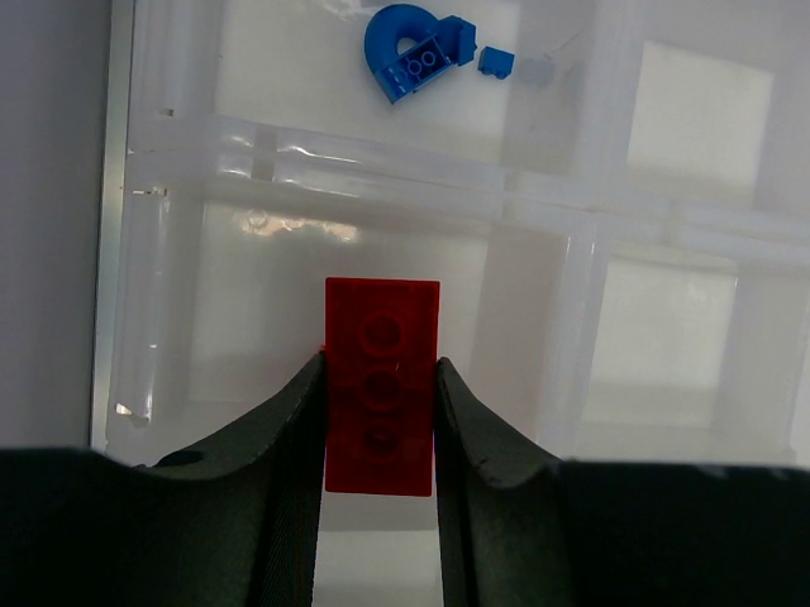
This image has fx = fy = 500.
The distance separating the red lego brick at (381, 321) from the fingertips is 19 mm.
